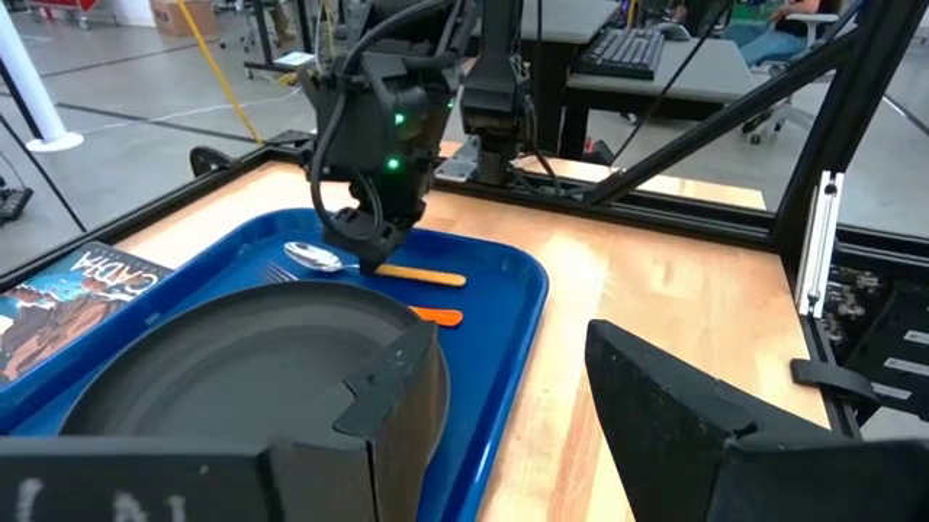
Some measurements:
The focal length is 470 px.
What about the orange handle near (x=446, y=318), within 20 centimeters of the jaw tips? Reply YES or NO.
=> NO
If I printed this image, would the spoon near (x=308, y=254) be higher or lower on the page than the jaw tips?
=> higher
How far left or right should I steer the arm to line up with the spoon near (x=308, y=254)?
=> 18.6 centimeters left
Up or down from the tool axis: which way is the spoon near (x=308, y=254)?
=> down
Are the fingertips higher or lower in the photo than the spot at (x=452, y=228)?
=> lower
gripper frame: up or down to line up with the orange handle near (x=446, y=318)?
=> down
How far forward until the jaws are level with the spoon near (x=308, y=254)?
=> 38.9 centimeters
